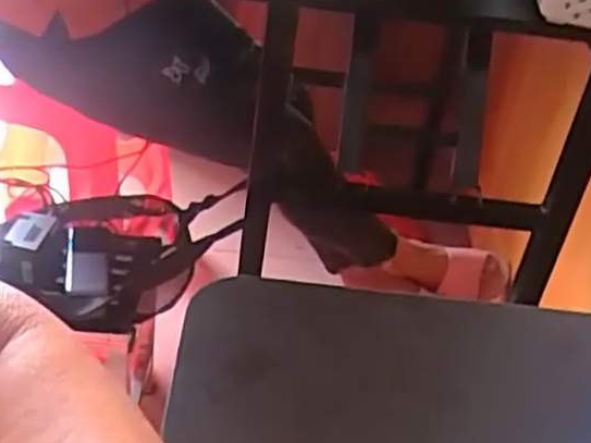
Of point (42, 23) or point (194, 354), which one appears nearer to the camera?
point (194, 354)

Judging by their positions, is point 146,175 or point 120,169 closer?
point 120,169

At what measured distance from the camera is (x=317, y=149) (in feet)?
3.797

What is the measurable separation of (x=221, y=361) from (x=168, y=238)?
0.763 metres

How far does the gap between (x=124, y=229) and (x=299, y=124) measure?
290 mm

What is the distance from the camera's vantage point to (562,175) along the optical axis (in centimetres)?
93.0

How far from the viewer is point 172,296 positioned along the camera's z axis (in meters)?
0.982

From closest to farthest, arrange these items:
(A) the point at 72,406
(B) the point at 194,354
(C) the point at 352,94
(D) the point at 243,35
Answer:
(A) the point at 72,406 < (B) the point at 194,354 < (C) the point at 352,94 < (D) the point at 243,35

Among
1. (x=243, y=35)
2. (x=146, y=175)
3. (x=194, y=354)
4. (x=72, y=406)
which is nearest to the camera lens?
(x=72, y=406)

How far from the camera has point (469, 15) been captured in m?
0.821

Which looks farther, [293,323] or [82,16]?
[82,16]

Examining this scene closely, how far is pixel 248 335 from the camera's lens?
37.0cm

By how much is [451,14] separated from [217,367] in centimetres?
59.1

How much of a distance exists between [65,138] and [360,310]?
87.7 cm

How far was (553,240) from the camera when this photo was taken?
3.278 feet

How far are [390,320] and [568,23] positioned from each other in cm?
52.2

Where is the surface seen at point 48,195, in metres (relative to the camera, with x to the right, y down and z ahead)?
(-0.356, -0.039, 1.140)

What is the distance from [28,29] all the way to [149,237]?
12.92 inches

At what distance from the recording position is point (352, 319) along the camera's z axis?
38.0cm

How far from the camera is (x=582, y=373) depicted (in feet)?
1.313

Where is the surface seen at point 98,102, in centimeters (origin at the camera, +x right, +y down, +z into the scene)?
(-28.2, -17.0, 112.3)

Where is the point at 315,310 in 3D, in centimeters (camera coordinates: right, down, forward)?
(0.9, 4.2, 38.0)

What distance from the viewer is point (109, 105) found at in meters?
1.128
